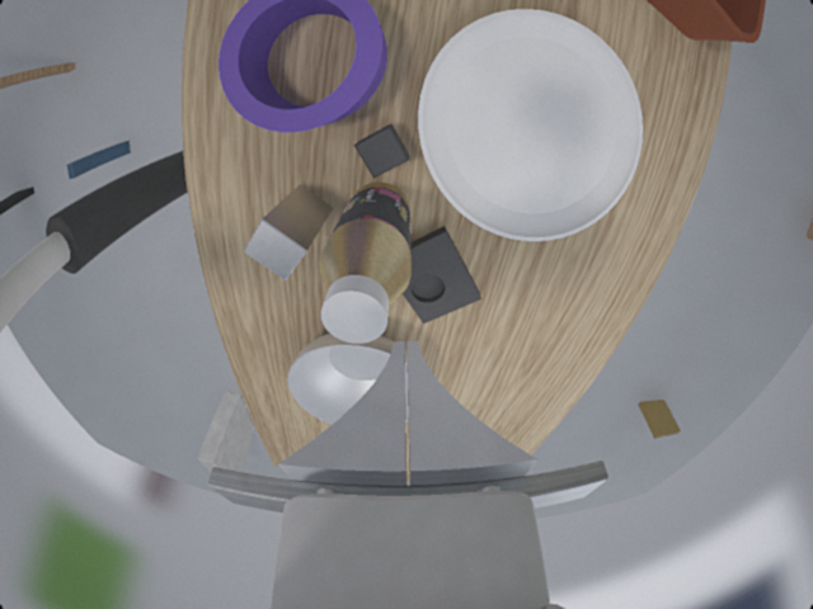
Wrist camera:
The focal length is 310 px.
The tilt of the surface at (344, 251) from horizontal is 65 deg.
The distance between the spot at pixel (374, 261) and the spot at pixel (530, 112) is 17 centimeters.
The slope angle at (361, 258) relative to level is 65 deg.
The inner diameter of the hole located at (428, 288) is 3 centimeters.
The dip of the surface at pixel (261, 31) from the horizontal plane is 90 deg.
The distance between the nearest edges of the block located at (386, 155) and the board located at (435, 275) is 7 centimeters.
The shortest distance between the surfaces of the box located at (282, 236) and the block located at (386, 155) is 5 centimeters.
